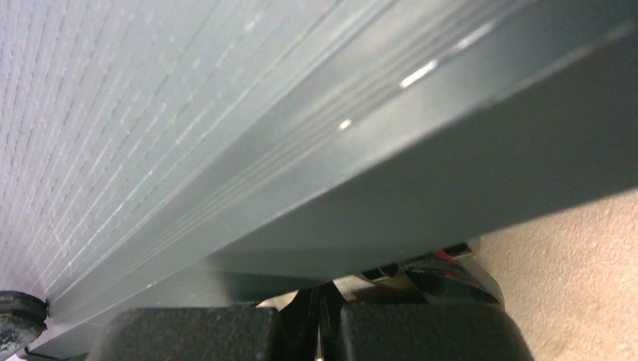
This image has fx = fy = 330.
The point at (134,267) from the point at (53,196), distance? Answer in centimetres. Estimated: 3.7 centimetres.
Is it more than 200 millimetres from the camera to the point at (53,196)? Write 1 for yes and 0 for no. 0
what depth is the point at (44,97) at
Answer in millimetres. Depth: 66 millimetres.
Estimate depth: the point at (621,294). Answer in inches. The depth is 3.9 inches.
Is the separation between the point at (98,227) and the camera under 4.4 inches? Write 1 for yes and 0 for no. 1
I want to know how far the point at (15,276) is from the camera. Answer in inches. 4.9 inches.
